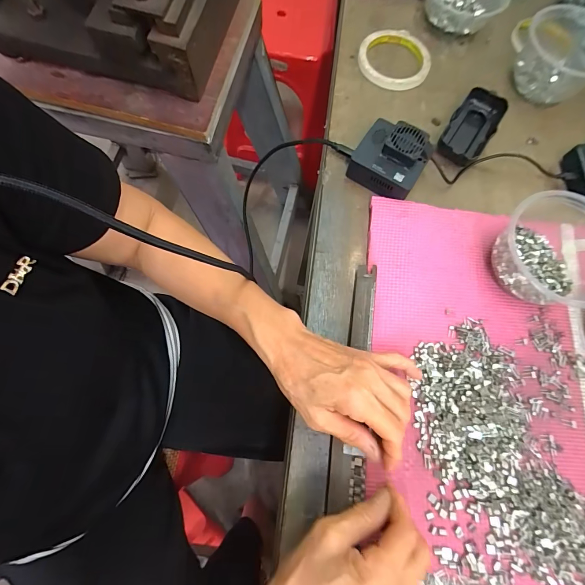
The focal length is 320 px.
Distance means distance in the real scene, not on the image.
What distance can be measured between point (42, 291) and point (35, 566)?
1.336 feet

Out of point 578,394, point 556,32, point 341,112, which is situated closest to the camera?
point 578,394

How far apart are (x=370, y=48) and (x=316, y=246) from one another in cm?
30.3

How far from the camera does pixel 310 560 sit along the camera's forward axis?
21.7 centimetres

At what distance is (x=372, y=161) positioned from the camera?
1.188 ft

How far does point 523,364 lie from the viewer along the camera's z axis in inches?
12.78

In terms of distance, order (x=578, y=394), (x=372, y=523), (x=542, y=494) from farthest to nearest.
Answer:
(x=578, y=394), (x=542, y=494), (x=372, y=523)

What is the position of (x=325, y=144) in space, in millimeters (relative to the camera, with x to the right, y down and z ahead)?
(40, -182, 395)

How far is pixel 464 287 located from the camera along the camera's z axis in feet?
1.138

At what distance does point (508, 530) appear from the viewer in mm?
280

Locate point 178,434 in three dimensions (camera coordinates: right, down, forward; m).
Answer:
(-0.184, 0.228, 0.518)

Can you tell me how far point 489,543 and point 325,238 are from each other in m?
0.320

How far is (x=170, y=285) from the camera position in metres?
0.327

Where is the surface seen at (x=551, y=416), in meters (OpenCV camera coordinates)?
(0.251, 0.121, 0.312)

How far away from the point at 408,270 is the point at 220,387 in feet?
1.258

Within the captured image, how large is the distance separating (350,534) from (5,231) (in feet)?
0.976

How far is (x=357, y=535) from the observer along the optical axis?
0.231 m

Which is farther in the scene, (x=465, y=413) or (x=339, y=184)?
(x=339, y=184)

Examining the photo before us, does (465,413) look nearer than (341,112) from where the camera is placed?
Yes

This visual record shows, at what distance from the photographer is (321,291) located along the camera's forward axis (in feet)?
1.147

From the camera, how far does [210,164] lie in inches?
20.41

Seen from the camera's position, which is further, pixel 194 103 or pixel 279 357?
pixel 194 103

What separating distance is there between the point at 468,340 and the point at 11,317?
37.6cm
